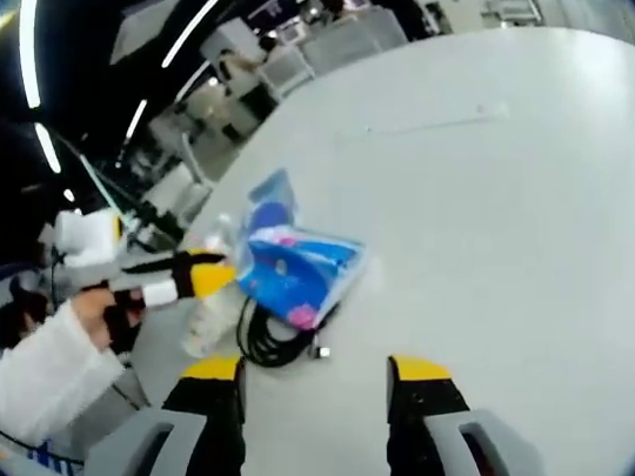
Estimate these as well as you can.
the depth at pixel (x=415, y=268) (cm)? About 21.6 centimetres.
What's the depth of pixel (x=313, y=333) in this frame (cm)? Maybe 21.7 centimetres.
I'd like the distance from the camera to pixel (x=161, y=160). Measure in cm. Somewhere near 384.7 centimetres.
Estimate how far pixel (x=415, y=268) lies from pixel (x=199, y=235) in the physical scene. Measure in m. The distance is about 0.514 metres.
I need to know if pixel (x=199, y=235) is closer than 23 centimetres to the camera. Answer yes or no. No.
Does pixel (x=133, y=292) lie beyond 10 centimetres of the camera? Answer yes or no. Yes.
